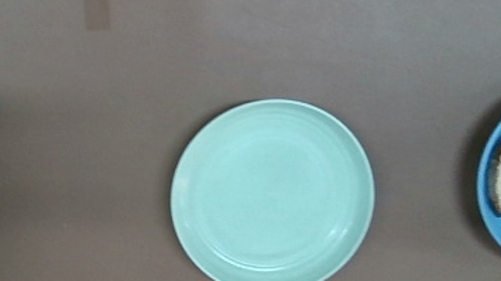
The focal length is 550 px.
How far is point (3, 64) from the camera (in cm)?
53.0
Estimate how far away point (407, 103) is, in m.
0.543
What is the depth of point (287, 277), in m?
0.558
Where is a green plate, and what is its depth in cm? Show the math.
Pixel: (271, 196)
Endpoints: (171, 196), (373, 196)
Apparent span = 373 - 171 = 202 px
True span: about 19.8 cm
Depth = focal length * true span / apparent span = 550 * 19.8 / 202 = 53.9 cm
